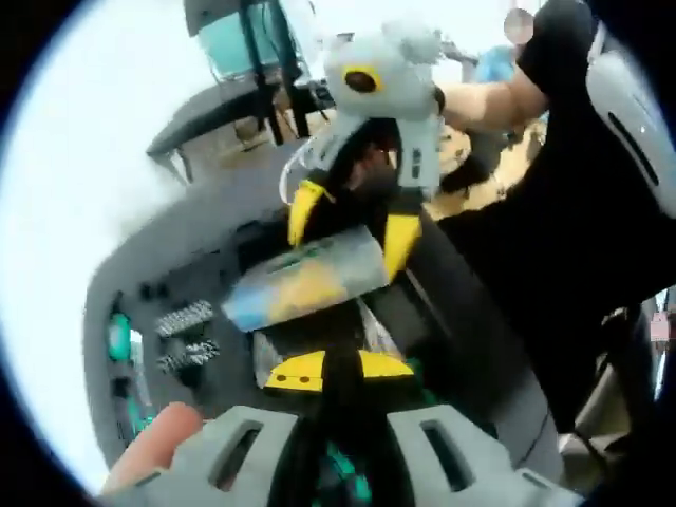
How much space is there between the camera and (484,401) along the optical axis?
105mm

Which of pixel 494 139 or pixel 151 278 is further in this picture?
pixel 494 139

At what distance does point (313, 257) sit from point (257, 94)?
80.6cm

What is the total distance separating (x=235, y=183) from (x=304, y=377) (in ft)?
0.964

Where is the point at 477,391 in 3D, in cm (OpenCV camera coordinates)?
(9.4, 9.5, 11.0)

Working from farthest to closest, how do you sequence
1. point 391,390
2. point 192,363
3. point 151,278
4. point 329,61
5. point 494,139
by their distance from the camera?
1. point 494,139
2. point 151,278
3. point 192,363
4. point 329,61
5. point 391,390

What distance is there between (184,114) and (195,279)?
1155 millimetres

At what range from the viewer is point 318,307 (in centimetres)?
14.4

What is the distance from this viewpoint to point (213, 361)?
144mm

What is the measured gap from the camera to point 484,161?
2.546ft

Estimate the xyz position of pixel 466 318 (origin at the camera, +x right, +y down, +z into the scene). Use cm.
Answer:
(9.2, 4.9, 14.2)

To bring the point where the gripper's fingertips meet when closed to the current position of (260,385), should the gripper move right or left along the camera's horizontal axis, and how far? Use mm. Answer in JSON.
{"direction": "left", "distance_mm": 57}

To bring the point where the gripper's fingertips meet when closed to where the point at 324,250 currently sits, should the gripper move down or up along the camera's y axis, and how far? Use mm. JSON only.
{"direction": "up", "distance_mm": 52}

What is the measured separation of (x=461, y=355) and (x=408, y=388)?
0.086 metres

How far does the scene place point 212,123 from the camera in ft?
2.257

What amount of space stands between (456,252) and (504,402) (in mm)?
132

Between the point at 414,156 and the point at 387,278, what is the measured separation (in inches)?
3.51

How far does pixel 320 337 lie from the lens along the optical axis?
15.0cm

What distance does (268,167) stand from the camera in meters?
0.296

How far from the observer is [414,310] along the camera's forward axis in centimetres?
15.2

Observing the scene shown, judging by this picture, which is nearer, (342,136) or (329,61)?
(329,61)

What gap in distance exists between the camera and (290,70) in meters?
0.384

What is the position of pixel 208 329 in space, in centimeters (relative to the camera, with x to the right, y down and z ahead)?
(-11.6, 6.6, 16.0)

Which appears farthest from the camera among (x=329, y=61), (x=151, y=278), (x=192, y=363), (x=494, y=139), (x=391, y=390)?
(x=494, y=139)

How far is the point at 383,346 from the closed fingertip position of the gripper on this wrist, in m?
0.038

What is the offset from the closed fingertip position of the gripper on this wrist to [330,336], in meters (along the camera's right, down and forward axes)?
(-0.006, 0.009, 0.025)

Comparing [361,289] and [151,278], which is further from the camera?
[151,278]
